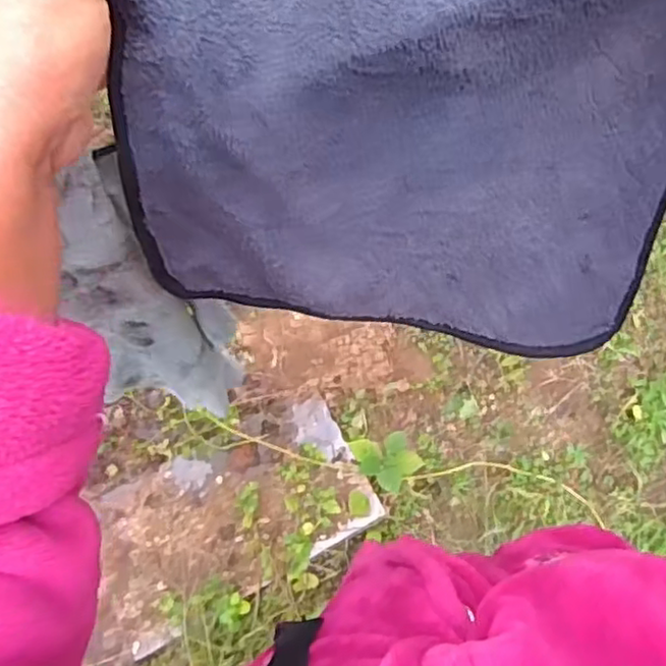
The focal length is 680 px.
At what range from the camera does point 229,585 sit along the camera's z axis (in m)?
1.26

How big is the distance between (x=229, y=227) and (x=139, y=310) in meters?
0.13

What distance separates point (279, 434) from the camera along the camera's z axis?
1377mm

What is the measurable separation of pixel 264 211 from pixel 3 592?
18.6 cm

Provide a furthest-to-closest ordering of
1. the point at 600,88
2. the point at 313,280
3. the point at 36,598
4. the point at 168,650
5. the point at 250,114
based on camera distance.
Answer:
the point at 168,650 > the point at 313,280 > the point at 600,88 > the point at 250,114 > the point at 36,598

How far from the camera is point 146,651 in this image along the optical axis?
1.26 m

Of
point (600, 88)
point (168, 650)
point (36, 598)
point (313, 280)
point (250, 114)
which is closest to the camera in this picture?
point (36, 598)

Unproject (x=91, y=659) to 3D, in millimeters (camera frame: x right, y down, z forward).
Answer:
(-401, 552, 1237)

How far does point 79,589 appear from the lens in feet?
0.90

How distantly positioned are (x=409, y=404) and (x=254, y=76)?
1.20m

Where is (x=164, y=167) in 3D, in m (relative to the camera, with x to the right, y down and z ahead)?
(-0.071, -0.072, 0.298)

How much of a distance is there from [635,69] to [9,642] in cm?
35.0

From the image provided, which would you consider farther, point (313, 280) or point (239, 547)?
point (239, 547)

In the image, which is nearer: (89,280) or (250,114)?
(250,114)

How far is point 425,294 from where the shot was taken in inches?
15.64

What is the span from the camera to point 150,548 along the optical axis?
1325 mm

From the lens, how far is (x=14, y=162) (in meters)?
0.22

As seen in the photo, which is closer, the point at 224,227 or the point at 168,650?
the point at 224,227

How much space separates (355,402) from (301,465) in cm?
16.6

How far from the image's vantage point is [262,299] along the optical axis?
0.39 m

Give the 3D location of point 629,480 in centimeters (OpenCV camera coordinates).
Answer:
(61.2, 29.9, 134.8)

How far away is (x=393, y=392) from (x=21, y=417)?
1.24 metres

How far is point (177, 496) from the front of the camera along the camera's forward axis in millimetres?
1364
